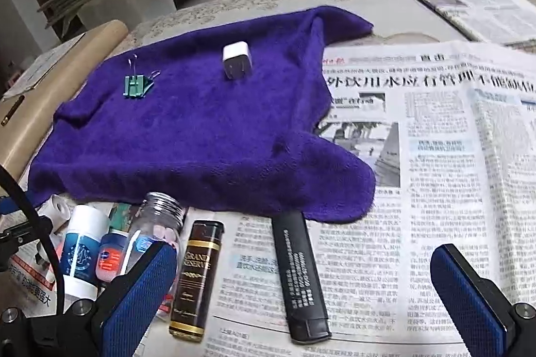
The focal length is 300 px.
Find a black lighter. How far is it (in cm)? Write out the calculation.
Position in the image: (301, 280)
Endpoints: (280, 281), (318, 275)
Size in pixels = sqrt((318 - 280)^2 + (281 - 275)^2) = 38 px
Physical size ≈ 2.1 cm
Distance = focal length * physical size / size in pixels = 300 * 2.1 / 38 = 16.6 cm
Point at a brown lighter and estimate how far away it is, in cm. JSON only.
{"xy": [196, 280], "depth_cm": 16.4}
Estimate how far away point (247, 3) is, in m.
0.459
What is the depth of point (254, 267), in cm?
17.4
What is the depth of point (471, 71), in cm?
23.5
